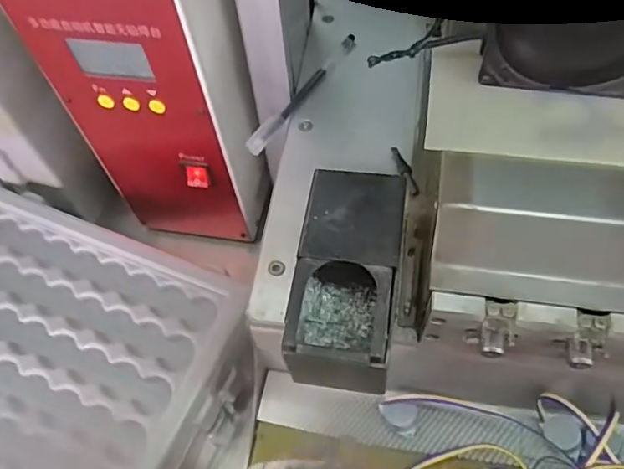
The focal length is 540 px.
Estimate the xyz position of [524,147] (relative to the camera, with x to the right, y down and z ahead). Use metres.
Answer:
(0.115, -0.047, 0.294)

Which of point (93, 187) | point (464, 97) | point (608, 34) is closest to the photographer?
point (608, 34)

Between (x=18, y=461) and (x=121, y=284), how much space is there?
150 mm

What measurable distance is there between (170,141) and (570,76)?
0.938 feet

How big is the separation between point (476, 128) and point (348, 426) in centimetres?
24.2

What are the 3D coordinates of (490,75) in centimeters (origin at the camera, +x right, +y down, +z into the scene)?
(10.1, -9.0, 30.8)

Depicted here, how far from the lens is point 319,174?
0.319 m

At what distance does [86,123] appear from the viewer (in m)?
0.421

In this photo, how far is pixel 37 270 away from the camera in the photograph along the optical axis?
1.563 feet

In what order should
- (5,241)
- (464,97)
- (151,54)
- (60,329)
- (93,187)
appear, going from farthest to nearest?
1. (93,187)
2. (5,241)
3. (60,329)
4. (151,54)
5. (464,97)

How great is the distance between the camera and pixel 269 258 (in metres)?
0.363

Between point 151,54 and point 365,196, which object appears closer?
point 365,196

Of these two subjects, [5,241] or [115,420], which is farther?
[5,241]

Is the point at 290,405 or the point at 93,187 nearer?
the point at 290,405

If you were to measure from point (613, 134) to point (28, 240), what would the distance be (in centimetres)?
47.0

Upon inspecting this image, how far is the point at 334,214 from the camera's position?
11.89 inches

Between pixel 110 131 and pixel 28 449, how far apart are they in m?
0.246

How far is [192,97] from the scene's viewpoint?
0.377 metres

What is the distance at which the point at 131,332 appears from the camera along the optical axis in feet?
1.456

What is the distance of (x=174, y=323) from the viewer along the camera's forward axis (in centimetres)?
44.7

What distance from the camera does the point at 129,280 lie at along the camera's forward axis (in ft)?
1.539

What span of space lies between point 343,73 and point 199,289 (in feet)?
0.712

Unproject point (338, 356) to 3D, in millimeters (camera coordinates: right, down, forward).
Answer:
(13, 60, 267)
